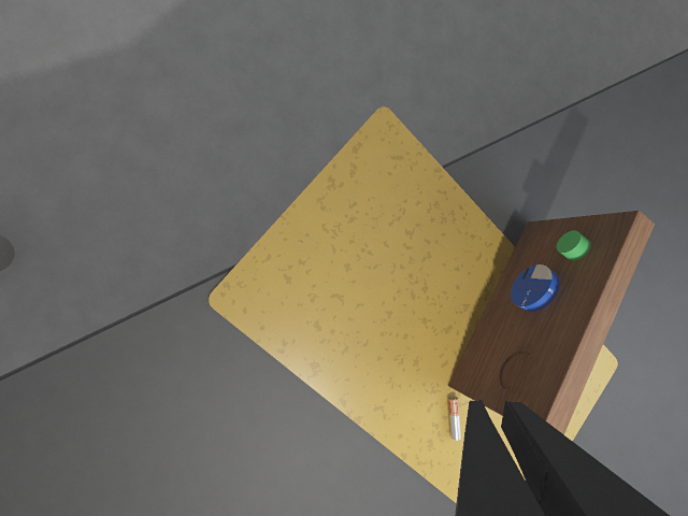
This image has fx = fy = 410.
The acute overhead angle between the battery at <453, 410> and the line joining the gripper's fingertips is 83 deg.
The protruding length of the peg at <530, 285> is 1cm.
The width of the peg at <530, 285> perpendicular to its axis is 5cm.
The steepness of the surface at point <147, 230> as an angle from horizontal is 0 deg.
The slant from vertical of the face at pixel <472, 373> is 0 deg.
